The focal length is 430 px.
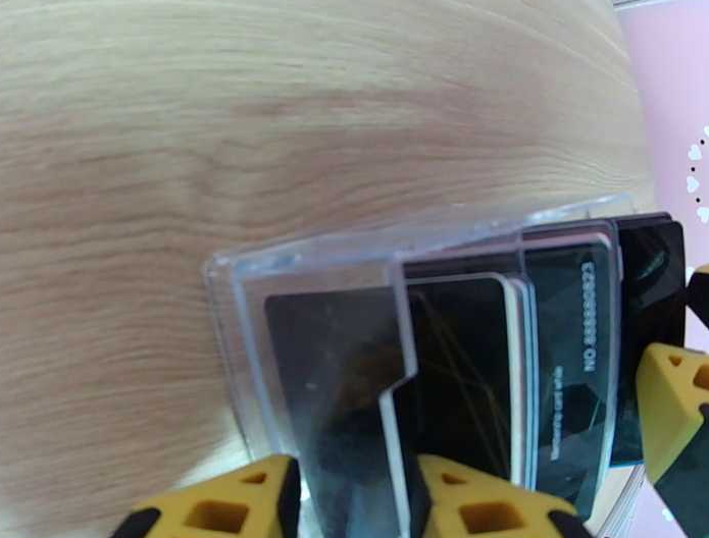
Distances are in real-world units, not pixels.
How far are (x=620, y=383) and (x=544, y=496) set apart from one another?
64 mm

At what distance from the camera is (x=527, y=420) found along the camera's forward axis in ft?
0.27

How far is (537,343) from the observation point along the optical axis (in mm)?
92

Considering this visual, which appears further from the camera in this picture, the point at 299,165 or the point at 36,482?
the point at 299,165

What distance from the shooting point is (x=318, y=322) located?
3.52 inches

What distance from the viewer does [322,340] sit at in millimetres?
89

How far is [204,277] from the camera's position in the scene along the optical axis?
9.7 centimetres

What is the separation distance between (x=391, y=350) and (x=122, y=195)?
0.218 ft

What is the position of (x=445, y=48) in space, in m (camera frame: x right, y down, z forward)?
(0.037, -0.088, 0.152)

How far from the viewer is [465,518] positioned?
0.07 m

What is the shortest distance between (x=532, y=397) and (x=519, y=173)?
0.13 meters

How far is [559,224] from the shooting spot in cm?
9.3

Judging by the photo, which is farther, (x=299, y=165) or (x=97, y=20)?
(x=299, y=165)

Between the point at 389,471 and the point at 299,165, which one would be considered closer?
the point at 389,471

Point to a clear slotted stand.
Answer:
(313,280)

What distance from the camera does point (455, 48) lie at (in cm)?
15.6

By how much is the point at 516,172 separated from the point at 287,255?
127 millimetres

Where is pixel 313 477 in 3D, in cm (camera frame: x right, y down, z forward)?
(-1.0, 5.2, 9.7)
